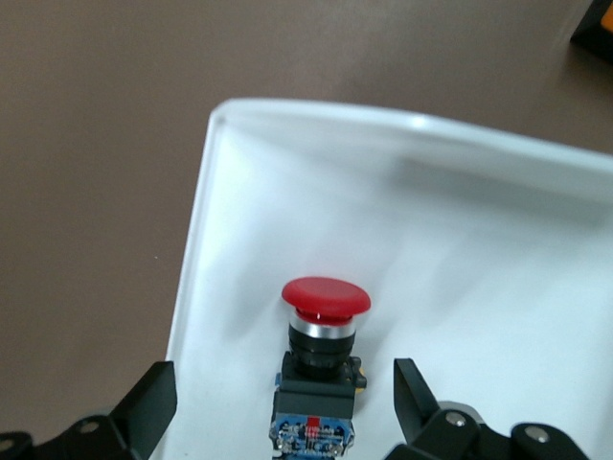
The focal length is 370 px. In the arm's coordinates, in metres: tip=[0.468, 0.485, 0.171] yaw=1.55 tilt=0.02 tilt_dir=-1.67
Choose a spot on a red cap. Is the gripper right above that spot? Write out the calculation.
Red cap: at (324, 301)
Where the gripper would land: (289, 333)
Gap right in the picture ≈ 0.019 m
Gap up in the picture ≈ 0.019 m
Picture right, in the arm's axes = (cos(yaw), sin(yaw)) = (cos(1.55), sin(1.55)) = (0.021, 1.000)
Picture up, in the arm's axes = (-sin(yaw), cos(yaw)) = (-1.000, 0.021)
Move = gap right · picture right + gap up · picture up = 0.019 · (0.021, 1.000) + 0.019 · (-1.000, 0.021) = (-0.019, 0.019) m
Target = tip + move = (0.468, 0.485) + (-0.019, 0.019) = (0.449, 0.504) m
Length of the move = √((-0.019)² + 0.019²) = 0.027 m
Lined up (within 0.02 m)? 0.027 ≥ 0.02, so no
